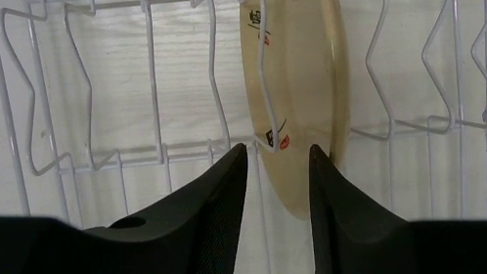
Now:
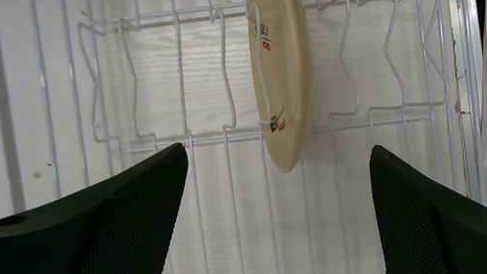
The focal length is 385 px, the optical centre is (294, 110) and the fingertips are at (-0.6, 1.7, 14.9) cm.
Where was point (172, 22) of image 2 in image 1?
[139, 3]
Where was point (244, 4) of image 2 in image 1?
out of view
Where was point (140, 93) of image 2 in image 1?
[97, 94]
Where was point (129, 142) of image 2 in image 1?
[84, 158]
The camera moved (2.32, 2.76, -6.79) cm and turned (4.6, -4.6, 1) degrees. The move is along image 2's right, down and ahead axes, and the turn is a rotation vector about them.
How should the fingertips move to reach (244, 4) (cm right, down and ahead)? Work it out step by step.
Same point in image 1: out of view, so can't triangulate
Depth ≈ 32.2 cm
Right of the camera = (x - centre x) × depth / focal length = (244 - 294) × 32.2 / 385 = -4.2 cm
Down from the camera = (y - centre y) × depth / focal length = (4 - 110) × 32.2 / 385 = -8.9 cm
From the fingertips = (right, down, depth) - fingertips = (-4.2, -8.9, 32.2) - (-0.6, 1.7, 14.9) = (-3.6, -10.6, 17.3) cm
Between the fingers? no
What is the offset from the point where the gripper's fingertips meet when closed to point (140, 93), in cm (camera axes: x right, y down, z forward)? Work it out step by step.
Same point in image 1: (97, 94)
Lens distortion: small
Corrected for the turn = (97, 94) rotated by (-4.6, 4.6, -1) degrees = (135, 128)
Shift in y = 128 - 93 = 35 px
Pixels from centre = 128 - 110 = 18 px
Depth = (focal length × move down - pixels from centre × move ahead) / shift = (385 × 2.76 - 18 × (-6.79)) / 35 = (1062.6 - (-122.22)) / 35 = 1184.82 / 35 = 33.9 cm
Right of the camera = (x - centre x) × depth / focal length = (140 - 294) × 33.9 / 385 = -13.6 cm
Down from the camera = (y - centre y) × depth / focal length = (93 - 110) × 33.9 / 385 = -1.5 cm
From the fingertips = (right, down, depth) - fingertips = (-13.6, -1.5, 33.9) - (-0.6, 1.7, 14.9) = (-13.0, -3.2, 19.0) cm
Between the fingers? no
